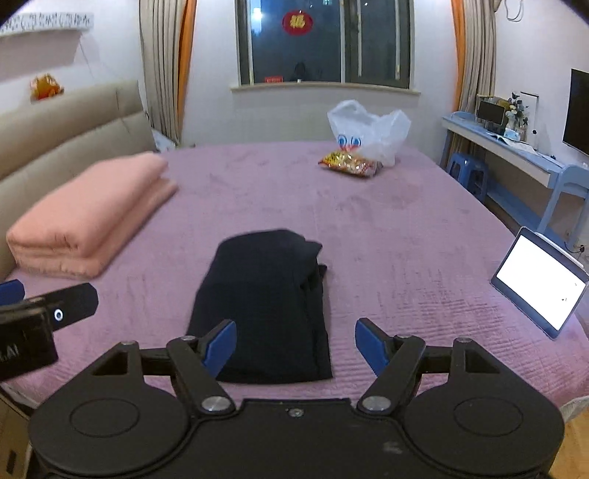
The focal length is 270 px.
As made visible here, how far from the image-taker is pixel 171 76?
1767 mm

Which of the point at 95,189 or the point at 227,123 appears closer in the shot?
the point at 95,189

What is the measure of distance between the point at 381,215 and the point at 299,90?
1737mm

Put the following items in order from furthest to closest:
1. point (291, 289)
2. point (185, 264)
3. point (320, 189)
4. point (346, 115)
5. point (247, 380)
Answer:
point (346, 115) > point (320, 189) > point (185, 264) > point (291, 289) > point (247, 380)

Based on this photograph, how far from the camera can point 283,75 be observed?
1.993 metres

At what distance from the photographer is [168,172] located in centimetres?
129.0

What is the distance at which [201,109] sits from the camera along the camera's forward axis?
206.4 cm

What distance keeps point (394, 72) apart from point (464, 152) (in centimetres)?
102.1

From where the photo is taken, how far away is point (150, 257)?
70.2 cm

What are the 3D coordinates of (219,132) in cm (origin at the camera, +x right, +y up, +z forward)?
(-69.2, 111.1, 218.5)

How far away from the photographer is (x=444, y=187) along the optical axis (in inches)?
43.07

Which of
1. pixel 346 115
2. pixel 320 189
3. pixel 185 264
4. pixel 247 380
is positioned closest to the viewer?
pixel 247 380

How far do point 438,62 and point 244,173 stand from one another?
213.2 centimetres

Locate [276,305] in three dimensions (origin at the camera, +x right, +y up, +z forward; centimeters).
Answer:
(-3.9, -8.8, 50.1)

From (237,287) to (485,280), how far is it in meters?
0.602

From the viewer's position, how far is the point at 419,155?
5.023 ft

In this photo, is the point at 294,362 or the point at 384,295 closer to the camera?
the point at 294,362

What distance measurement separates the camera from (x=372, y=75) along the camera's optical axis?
1.990 meters

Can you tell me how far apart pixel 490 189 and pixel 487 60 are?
1.273 meters

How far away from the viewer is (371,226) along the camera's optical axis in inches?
31.18

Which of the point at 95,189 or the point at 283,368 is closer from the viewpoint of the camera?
the point at 283,368

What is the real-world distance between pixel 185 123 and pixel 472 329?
254.8cm

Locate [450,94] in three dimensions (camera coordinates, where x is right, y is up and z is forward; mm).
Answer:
(1426, 1522, 1929)
